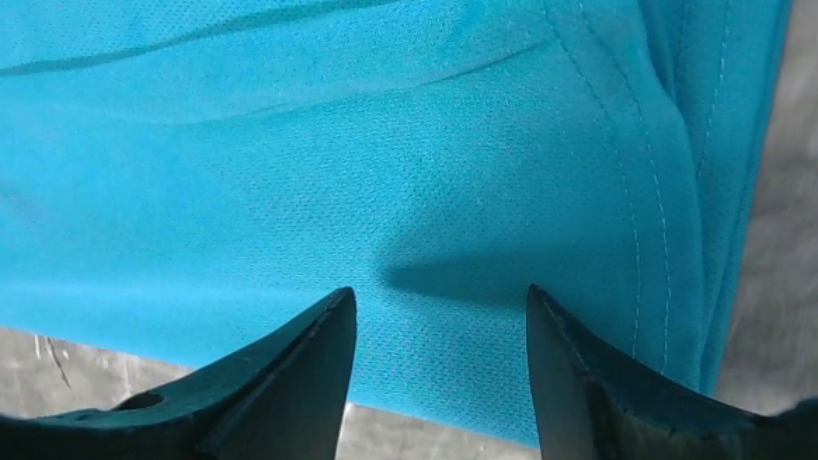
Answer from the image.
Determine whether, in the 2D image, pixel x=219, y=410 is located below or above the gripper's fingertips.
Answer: Below.
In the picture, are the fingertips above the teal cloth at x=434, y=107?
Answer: No.
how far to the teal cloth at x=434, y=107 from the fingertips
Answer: About 0.051 meters.
